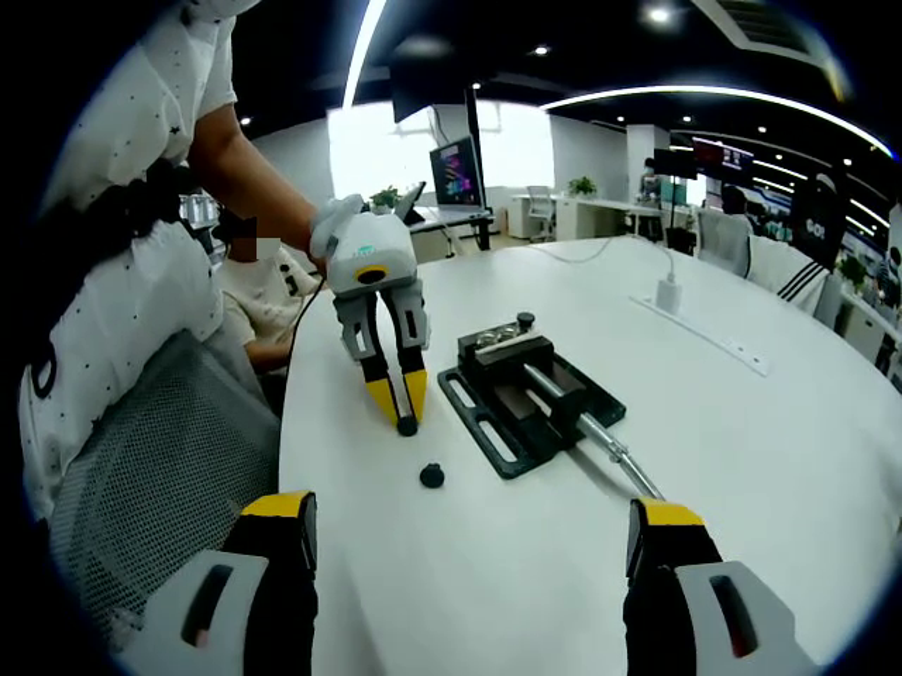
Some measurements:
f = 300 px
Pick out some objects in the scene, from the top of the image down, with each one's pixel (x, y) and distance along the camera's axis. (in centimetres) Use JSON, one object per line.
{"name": "computer monitor", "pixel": [680, 164], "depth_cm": 212.3}
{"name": "computer monitor", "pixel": [455, 175], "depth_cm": 83.9}
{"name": "green potted plant", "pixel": [584, 185], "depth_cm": 321.9}
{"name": "green potted plant", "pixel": [382, 202], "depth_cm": 277.0}
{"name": "white office chair", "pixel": [541, 204], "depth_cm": 369.9}
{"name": "computer monitor", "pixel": [403, 209], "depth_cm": 83.1}
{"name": "white desk", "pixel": [577, 217], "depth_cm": 318.1}
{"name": "white power adapter", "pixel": [668, 293], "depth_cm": 40.9}

